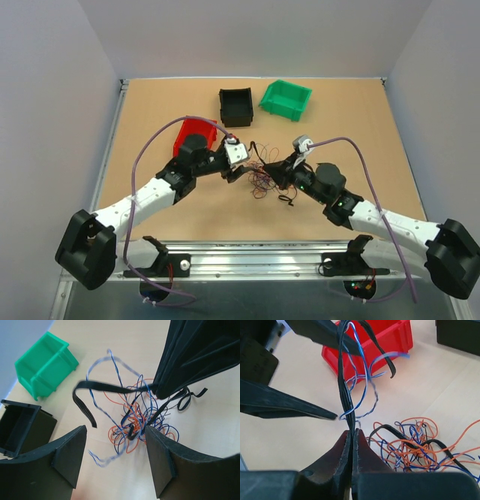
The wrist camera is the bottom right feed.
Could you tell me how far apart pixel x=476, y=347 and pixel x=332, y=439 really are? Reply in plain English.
The actual distance between pixel x=476, y=347 and pixel x=332, y=439 is close to 30.1 centimetres.

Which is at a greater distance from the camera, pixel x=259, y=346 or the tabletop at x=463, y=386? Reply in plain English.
Of pixel x=259, y=346 and the tabletop at x=463, y=386, the camera is farther from the tabletop at x=463, y=386.

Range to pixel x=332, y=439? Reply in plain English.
Pixel x=332, y=439 lies at roughly 37.1 centimetres from the camera.

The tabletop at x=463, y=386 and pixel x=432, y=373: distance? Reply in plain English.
The actual distance between the tabletop at x=463, y=386 and pixel x=432, y=373 is close to 6.2 centimetres.

